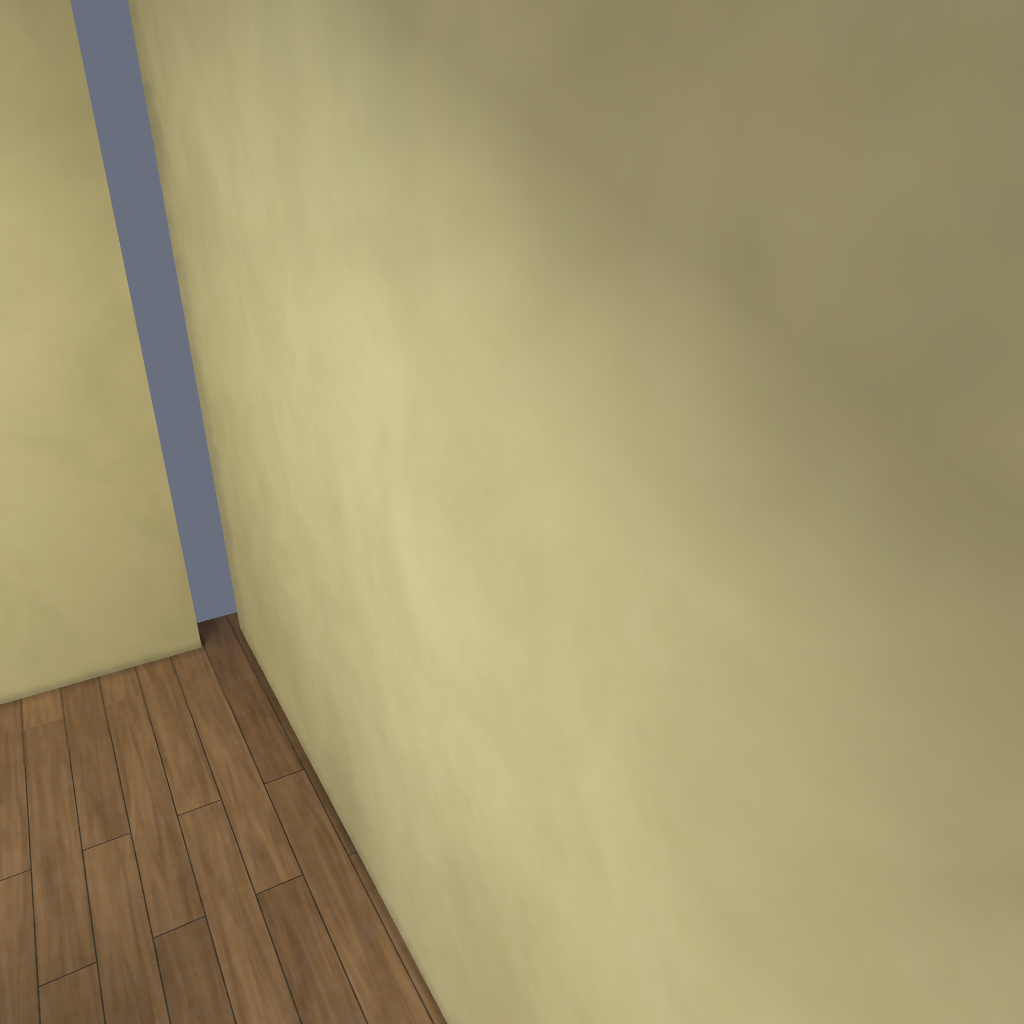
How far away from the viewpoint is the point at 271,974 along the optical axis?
2171 mm

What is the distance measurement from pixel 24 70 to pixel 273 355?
146.5cm

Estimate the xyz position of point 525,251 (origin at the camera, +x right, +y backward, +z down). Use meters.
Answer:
(0.015, -0.945, -0.297)

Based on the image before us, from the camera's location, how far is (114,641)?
11.120ft

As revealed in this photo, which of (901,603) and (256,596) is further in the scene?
(256,596)

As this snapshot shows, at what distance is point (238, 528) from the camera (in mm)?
3152

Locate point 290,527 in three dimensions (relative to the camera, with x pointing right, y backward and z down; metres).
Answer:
(-0.627, -2.350, 0.044)

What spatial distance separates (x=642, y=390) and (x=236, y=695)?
2.868 m

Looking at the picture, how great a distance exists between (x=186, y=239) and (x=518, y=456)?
86.02 inches

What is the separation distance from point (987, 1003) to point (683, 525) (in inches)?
17.37

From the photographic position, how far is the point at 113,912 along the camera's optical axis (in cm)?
235.6

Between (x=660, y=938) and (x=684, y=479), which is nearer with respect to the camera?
(x=684, y=479)

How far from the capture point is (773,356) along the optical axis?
65.9 cm

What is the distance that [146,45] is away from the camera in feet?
8.620

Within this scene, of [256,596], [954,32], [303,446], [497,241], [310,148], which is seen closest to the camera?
[954,32]

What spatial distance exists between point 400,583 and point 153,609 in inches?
87.91

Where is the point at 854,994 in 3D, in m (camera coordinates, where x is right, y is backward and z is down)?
(0.306, -0.741, 0.431)

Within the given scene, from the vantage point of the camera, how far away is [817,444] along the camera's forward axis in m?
0.640

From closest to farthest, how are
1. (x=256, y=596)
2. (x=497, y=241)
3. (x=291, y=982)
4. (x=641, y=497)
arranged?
(x=641, y=497) → (x=497, y=241) → (x=291, y=982) → (x=256, y=596)

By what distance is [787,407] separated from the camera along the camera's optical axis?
0.658 meters

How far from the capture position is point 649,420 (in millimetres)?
816

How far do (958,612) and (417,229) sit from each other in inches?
35.09

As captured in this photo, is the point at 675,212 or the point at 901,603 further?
the point at 675,212
